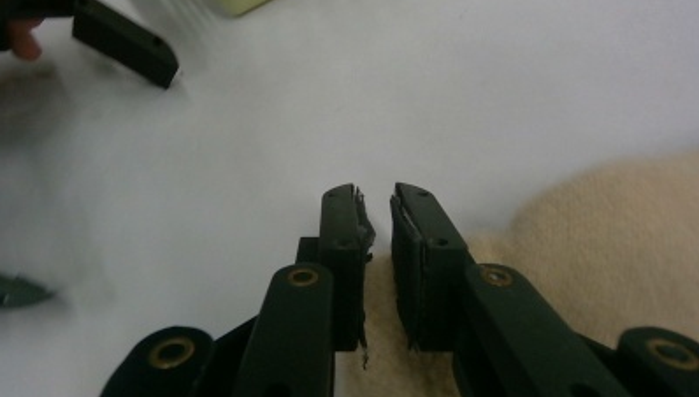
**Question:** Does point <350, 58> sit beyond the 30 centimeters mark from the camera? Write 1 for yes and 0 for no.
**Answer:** 0

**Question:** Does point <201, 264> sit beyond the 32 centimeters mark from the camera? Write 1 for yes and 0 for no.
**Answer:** 0

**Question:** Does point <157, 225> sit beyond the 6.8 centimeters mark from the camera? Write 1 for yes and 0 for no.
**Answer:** 1

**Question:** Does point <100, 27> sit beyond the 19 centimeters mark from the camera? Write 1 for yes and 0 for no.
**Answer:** 0

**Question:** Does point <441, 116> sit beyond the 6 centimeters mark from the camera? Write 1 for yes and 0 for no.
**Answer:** 1

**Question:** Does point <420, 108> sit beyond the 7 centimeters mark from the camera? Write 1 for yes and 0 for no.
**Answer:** 1

